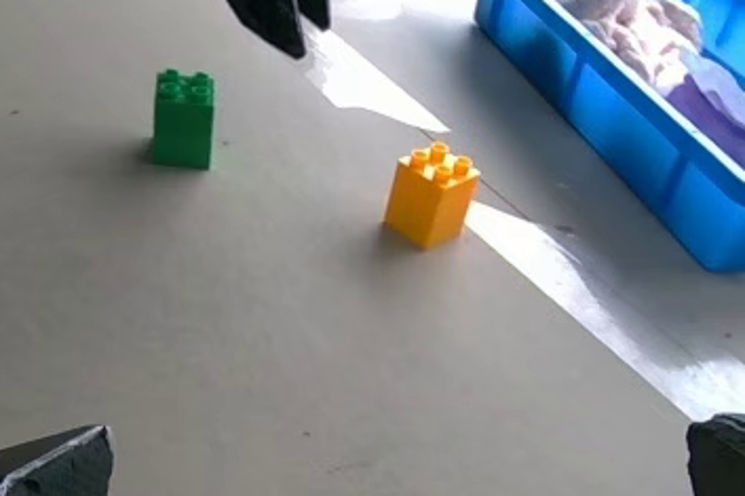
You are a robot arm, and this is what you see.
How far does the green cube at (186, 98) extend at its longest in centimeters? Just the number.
4.5
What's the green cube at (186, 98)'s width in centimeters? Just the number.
2.8
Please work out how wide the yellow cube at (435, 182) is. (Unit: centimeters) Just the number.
3.7
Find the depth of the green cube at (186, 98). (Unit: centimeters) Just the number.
40.5
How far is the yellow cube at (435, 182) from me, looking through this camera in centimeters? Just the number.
38.3
